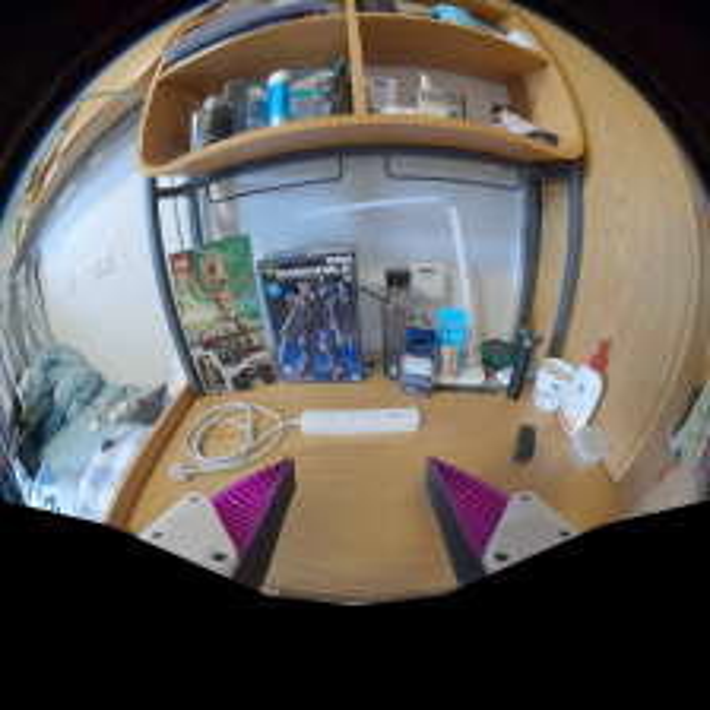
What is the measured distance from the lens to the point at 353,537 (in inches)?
13.03

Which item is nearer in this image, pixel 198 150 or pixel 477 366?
pixel 198 150

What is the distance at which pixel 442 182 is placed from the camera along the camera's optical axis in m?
0.563

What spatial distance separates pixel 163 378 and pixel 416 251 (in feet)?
3.294

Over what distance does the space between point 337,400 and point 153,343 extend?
74.7cm

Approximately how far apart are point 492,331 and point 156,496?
94.1 cm

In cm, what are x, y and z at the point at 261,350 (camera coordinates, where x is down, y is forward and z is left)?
(-0.9, 62.5, 22.0)

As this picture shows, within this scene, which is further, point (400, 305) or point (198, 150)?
point (400, 305)

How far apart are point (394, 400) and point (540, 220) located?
59.3cm

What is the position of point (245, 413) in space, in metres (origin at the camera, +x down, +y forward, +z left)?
(0.132, 0.575, 0.245)

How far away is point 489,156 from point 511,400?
537mm

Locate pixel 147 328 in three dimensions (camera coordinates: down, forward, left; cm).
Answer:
(-9.4, 78.5, 75.1)

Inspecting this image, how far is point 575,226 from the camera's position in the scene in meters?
0.376

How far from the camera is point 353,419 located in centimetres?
51.1

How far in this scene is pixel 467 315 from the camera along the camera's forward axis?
52.3 centimetres

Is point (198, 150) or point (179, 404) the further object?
point (179, 404)

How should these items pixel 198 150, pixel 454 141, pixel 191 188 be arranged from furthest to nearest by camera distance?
pixel 191 188 > pixel 454 141 > pixel 198 150

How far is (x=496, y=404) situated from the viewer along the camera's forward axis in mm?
545

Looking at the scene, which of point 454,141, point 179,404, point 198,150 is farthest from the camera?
point 179,404

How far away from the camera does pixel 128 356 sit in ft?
2.787

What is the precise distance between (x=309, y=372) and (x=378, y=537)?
0.405 metres

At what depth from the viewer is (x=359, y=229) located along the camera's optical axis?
637 mm

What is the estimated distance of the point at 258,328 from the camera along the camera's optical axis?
0.600 m
